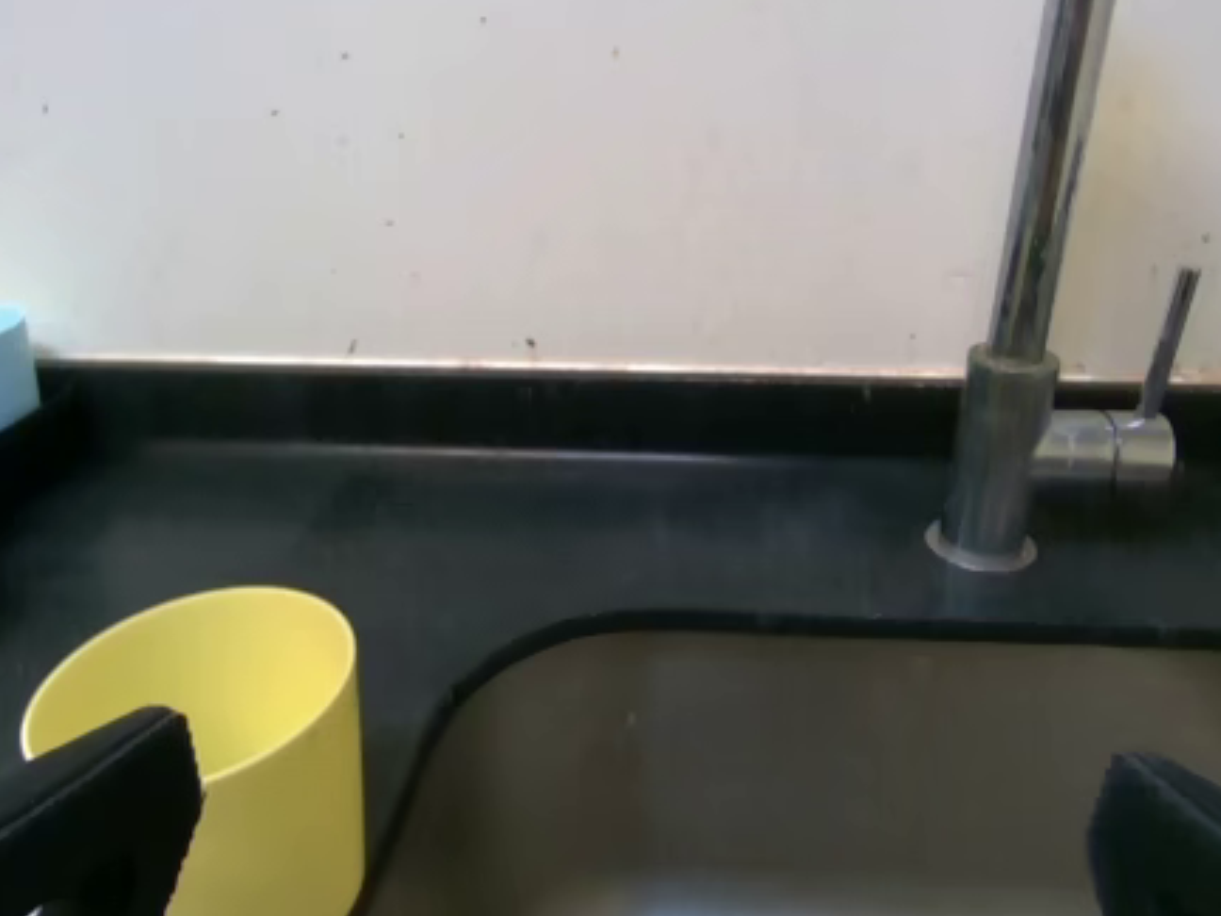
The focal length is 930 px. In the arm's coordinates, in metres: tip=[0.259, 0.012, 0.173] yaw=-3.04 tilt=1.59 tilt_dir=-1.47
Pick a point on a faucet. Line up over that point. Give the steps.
Faucet: pixel (1030, 306)
Where the gripper would land: below the image
Gap right in the image ≈ 0.161 m
Gap up in the image ≈ 0.325 m
Image right, in the arm's axes = (cos(yaw), sin(yaw)) = (cos(-3.04), sin(-3.04)) = (-0.995, -0.101)
Image up, in the arm's axes = (-sin(yaw), cos(yaw)) = (0.101, -0.995)
Move = gap right × image right + gap up × image up = 0.161 × (-0.995, -0.101) + 0.325 × (0.101, -0.995) = (-0.127, -0.340) m
New position = tip + move = (0.259, 0.012) + (-0.127, -0.340) = (0.132, -0.328) m
Distance to move = √((-0.127)² + (-0.340)²) = 0.363 m
Lined up already (within 0.02 m)? 0.363 ≥ 0.02, so no
